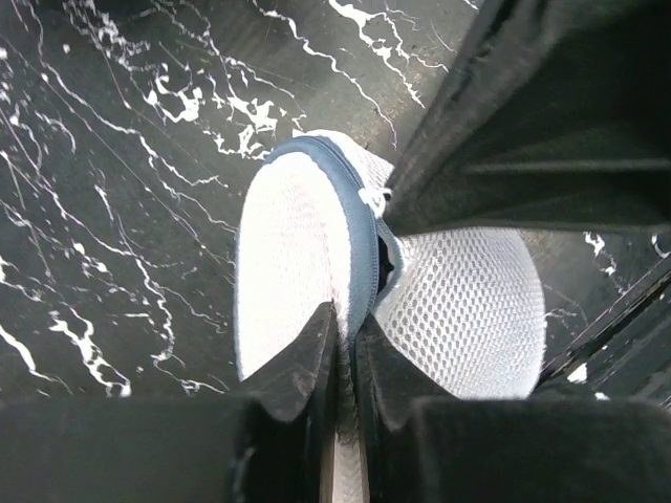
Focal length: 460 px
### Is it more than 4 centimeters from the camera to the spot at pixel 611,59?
Yes.

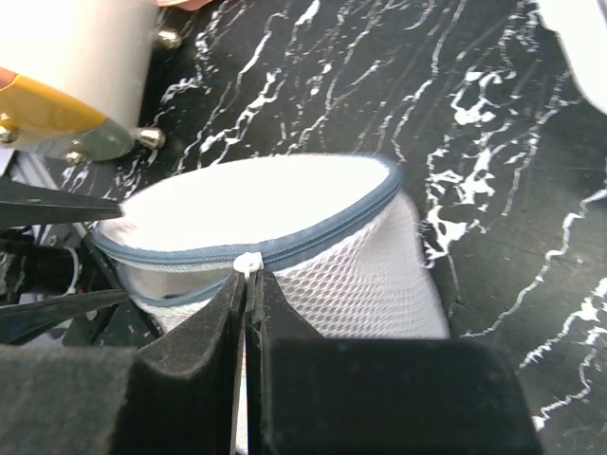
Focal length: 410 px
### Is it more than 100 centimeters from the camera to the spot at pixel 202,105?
No.

